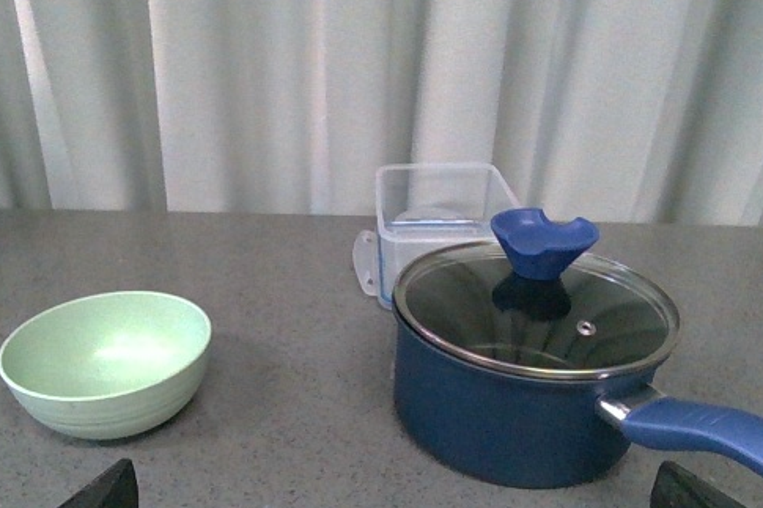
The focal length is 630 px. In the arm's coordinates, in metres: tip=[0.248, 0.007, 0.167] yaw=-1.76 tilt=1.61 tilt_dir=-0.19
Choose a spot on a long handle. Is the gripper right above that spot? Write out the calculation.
Long handle: pixel (733, 441)
Going straight down, the gripper lands: below the image
Error right in the image: about 0.161 m
Error up in the image: about 0.138 m
Image right, in the arm's axes = (cos(yaw), sin(yaw)) = (cos(-1.76), sin(-1.76)) = (-0.188, -0.982)
Image up, in the arm's axes = (-sin(yaw), cos(yaw)) = (0.982, -0.188)
Move = error right * image right + error up * image up = 0.161 * (-0.188, -0.982) + 0.138 * (0.982, -0.188) = (0.105, -0.184) m
Target = tip + move = (0.248, 0.007) + (0.105, -0.184) = (0.353, -0.177) m
Distance to move = sqrt(0.105^2 + (-0.184)^2) = 0.212 m
Lined up (within 0.02 m)? 0.212 >= 0.02, so no
